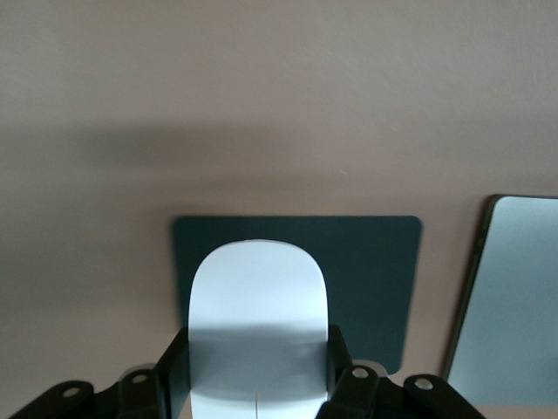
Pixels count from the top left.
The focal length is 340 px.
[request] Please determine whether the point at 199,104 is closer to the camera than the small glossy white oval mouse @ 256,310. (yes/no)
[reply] no
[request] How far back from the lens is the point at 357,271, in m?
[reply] about 0.301 m
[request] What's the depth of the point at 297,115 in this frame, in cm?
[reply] about 25.6 cm
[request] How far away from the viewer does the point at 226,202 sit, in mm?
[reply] about 274 mm
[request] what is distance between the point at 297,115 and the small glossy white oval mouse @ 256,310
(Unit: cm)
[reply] about 16.2 cm
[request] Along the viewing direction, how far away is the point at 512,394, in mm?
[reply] about 352 mm
